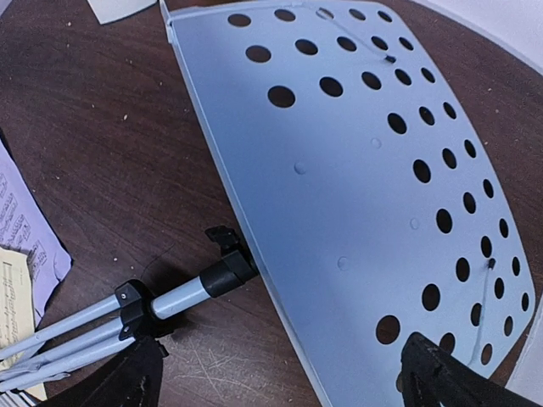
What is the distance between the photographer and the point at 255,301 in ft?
0.791

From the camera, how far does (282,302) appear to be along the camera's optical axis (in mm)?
151

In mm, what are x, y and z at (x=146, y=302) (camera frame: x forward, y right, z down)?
(209, -105, 82)

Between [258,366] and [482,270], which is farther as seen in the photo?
[258,366]

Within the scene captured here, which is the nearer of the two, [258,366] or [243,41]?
[243,41]

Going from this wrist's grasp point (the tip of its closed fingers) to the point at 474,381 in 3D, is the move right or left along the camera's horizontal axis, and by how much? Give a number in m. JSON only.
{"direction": "right", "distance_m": 0.050}

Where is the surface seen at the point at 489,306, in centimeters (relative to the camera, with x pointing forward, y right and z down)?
(19.1, 18.6, 9.1)

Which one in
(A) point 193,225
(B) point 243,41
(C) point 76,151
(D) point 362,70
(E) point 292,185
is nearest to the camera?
(E) point 292,185

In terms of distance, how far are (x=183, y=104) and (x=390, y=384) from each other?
0.302m

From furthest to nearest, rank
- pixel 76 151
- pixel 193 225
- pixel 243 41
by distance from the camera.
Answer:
pixel 76 151, pixel 193 225, pixel 243 41

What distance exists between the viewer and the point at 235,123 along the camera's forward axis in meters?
0.176

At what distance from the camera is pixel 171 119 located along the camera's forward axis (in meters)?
0.271

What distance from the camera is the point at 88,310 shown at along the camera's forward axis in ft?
0.728

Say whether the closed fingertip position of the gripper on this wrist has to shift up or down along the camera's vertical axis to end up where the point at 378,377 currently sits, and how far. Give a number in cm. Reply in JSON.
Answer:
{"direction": "down", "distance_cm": 5.7}

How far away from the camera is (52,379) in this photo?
219 mm

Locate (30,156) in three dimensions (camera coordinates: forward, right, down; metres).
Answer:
(0.280, -0.323, -0.060)

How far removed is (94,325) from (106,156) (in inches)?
7.16

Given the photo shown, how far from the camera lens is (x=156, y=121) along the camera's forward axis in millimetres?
272

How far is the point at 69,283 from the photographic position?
25.2 centimetres

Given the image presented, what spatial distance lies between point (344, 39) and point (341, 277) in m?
0.205

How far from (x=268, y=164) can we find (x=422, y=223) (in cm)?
12.1

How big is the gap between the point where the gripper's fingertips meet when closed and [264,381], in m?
0.177

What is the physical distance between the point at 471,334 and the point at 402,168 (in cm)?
15.0

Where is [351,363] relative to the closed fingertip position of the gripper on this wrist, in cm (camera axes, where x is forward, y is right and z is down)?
(5.8, 4.4, 4.2)

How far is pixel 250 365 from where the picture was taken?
232 millimetres

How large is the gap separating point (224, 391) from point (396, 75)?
338mm

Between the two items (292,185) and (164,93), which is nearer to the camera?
(292,185)
